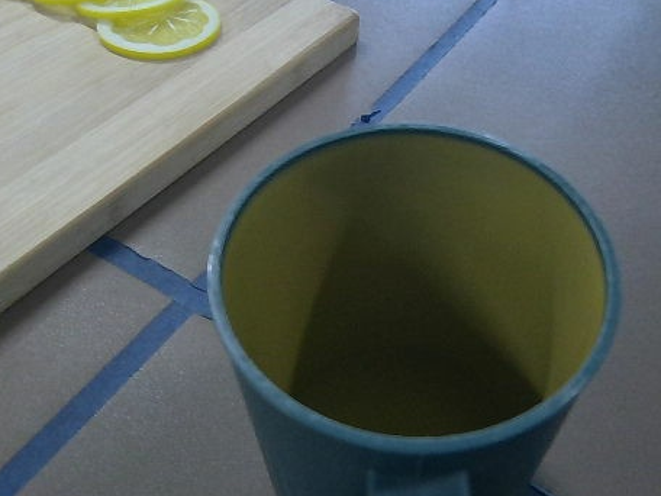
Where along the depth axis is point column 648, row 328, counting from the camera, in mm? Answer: 248
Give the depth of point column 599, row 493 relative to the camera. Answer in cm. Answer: 20.6
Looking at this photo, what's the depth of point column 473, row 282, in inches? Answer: 7.4
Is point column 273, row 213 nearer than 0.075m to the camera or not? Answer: no
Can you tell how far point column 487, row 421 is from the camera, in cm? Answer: 21.1
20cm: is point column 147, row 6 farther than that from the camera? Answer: yes
